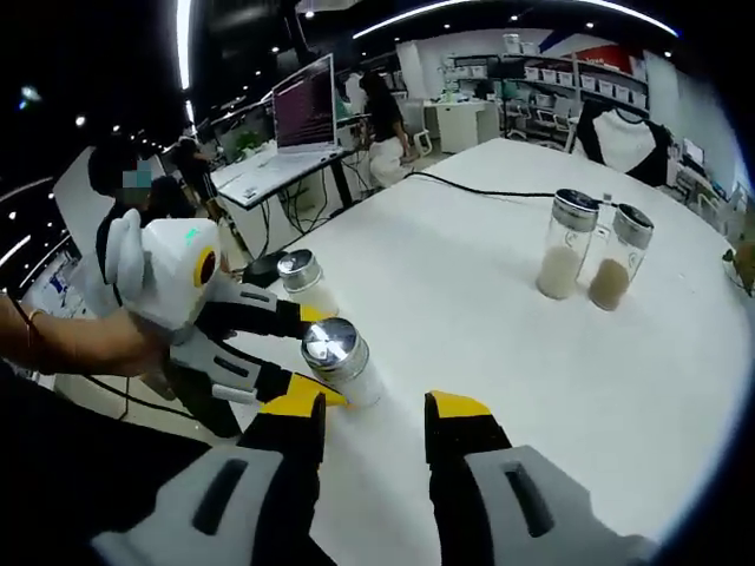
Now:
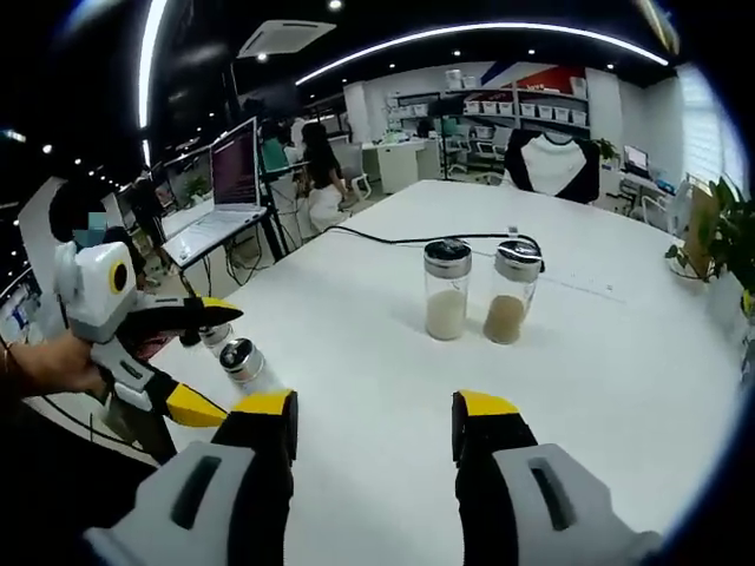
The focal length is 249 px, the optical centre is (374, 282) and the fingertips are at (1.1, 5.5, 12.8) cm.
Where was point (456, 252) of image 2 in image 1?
[586, 204]
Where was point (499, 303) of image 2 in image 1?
[606, 267]
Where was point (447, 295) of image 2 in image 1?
[562, 251]
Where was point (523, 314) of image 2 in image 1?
[627, 281]
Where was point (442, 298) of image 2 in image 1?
[558, 253]
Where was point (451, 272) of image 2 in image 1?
[579, 224]
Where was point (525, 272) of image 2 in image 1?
[641, 236]
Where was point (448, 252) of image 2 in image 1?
[578, 203]
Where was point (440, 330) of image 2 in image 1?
[554, 287]
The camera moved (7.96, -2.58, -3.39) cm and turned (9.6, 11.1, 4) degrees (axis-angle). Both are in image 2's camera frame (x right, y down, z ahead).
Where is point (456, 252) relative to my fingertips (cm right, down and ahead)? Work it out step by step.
Match in image 1: (586, 204)
Lens distortion: too large to triangulate
Estimated depth ≈ 25.3 cm
Right of the camera ≈ 8.8 cm
Down from the camera ≈ -3.2 cm
Offset = (right, down, depth) - fingertips = (8.8, -3.2, 25.3) - (1.1, 5.5, 12.8) = (7.7, -8.7, 12.5) cm
Between the fingers? no
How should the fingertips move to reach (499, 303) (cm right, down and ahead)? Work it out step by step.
Match in image 1: (606, 267)
Lens distortion: too large to triangulate
Estimated depth ≈ 26.5 cm
Right of the camera ≈ 14.7 cm
Down from the camera ≈ 2.5 cm
Offset = (right, down, depth) - fingertips = (14.7, 2.5, 26.5) - (1.1, 5.5, 12.8) = (13.6, -3.0, 13.7) cm
Between the fingers? no
